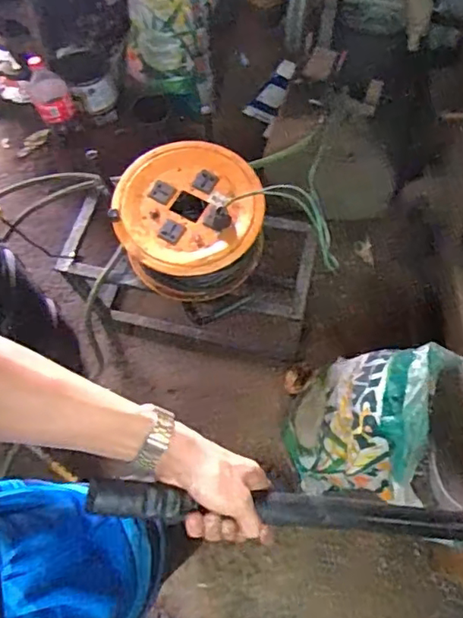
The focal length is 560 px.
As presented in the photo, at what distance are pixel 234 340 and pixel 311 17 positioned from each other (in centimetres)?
81.3

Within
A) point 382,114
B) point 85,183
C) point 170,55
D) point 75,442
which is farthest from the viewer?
point 170,55

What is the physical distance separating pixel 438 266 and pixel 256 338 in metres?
0.515

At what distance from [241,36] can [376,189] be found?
29.42 inches

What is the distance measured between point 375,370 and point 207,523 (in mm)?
533

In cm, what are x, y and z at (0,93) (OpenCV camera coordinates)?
(-70.5, -66.9, 167.3)

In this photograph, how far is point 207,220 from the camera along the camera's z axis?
3.467 feet

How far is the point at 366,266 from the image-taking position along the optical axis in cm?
153.4

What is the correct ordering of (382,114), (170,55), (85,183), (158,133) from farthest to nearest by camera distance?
(158,133) → (170,55) → (85,183) → (382,114)

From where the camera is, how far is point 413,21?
39.09 inches

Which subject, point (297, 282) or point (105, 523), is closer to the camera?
point (105, 523)

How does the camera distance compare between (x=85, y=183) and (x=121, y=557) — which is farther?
(x=85, y=183)

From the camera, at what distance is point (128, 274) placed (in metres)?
1.201

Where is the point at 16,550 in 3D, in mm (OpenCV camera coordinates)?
(-154, 168, 449)

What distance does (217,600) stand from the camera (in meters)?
1.292

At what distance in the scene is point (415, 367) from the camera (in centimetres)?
84.6

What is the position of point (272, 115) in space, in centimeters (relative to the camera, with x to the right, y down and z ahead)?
(12.9, -62.4, 170.7)

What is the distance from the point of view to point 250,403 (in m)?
1.420

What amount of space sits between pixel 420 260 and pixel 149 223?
30.62 inches

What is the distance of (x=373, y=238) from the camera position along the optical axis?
1.496 m

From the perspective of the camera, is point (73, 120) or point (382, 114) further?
point (73, 120)

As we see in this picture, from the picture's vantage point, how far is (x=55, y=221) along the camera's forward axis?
4.804ft

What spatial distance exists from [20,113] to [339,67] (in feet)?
3.449
